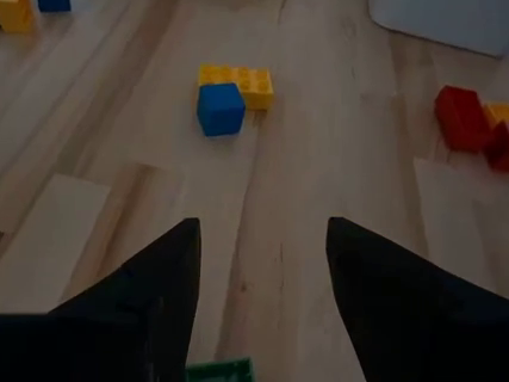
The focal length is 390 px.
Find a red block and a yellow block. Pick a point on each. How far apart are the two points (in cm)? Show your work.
Red block: pixel (465, 129), depth ~ 33.6 cm
Yellow block: pixel (500, 111), depth ~ 35.9 cm
Difference across the image ~ 5.1 cm
Depth difference = 35.9 - 33.6 = 2.3 cm
Total distance = sqrt(difference across the image**2 + depth difference**2) = sqrt(5.1**2 + 2.3**2) = 5.6 cm
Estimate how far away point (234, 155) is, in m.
0.306
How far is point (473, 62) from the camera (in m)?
0.454
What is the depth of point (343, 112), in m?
0.360
